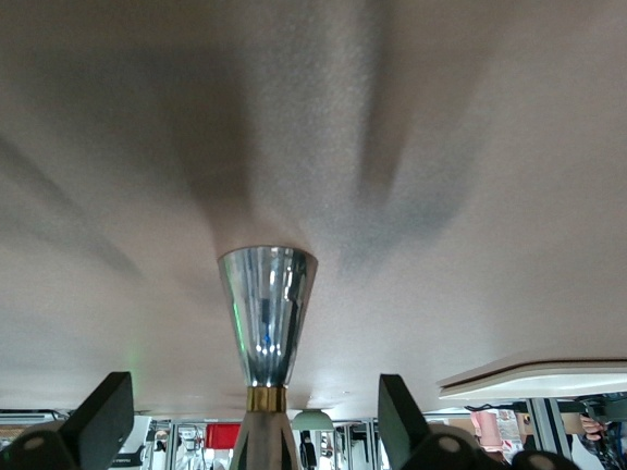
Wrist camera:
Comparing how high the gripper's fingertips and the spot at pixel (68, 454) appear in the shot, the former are higher.
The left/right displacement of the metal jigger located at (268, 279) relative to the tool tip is 0.5cm right.
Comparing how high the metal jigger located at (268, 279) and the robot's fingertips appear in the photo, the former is higher.
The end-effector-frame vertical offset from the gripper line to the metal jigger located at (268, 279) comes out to 4.9cm up.
